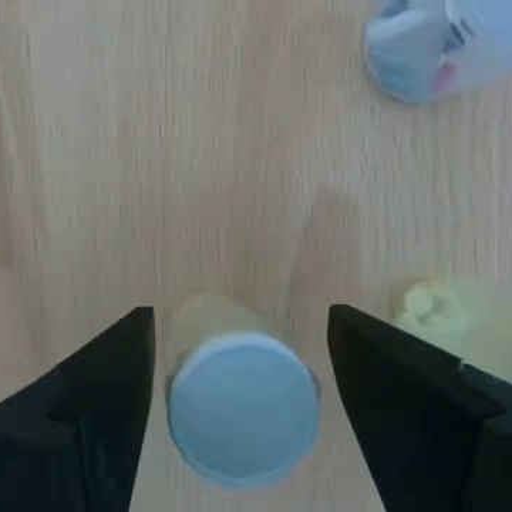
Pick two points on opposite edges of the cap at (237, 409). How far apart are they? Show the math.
Physical span ≈ 2.7 cm
Edges: (168, 409), (319, 409)
Span in pixels = 319 − 168 = 151 px
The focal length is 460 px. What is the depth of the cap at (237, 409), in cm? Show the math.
Depth = focal length × physical span / span in pixels = 460 × 2.7 / 151 = 8.2 cm
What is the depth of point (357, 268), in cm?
14.2
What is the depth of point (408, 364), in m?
0.07
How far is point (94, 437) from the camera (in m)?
0.06
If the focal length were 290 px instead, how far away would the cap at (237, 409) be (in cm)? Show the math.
Depth = focal length × physical span / span in pixels = 290 × 2.7 / 151 = 5.2 cm
